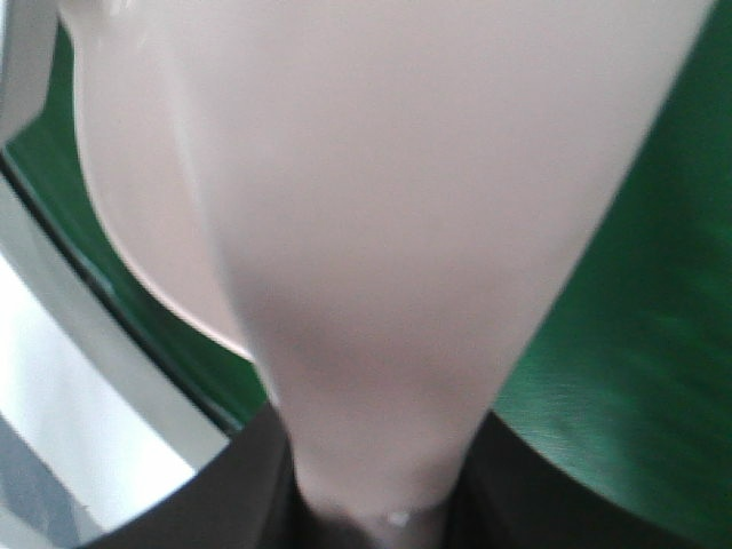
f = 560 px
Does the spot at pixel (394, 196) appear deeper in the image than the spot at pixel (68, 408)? no
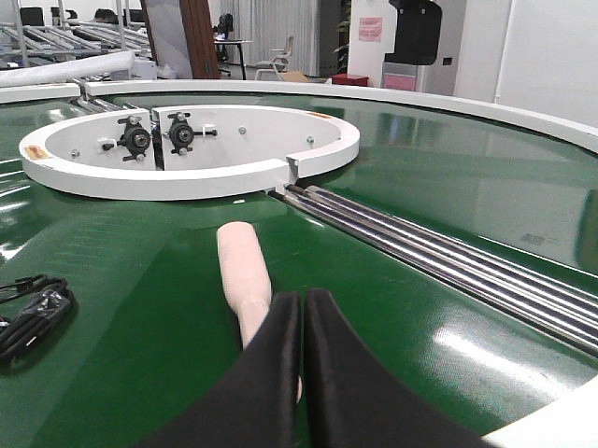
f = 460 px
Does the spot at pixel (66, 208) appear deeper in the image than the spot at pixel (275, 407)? yes
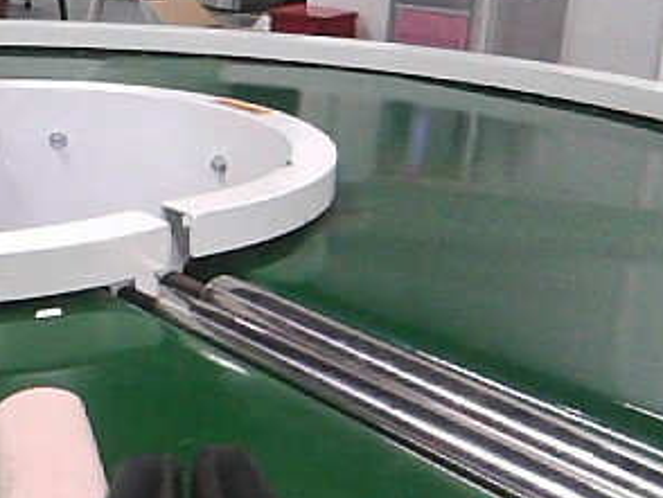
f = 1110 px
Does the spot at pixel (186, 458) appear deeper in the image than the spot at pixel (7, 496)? yes
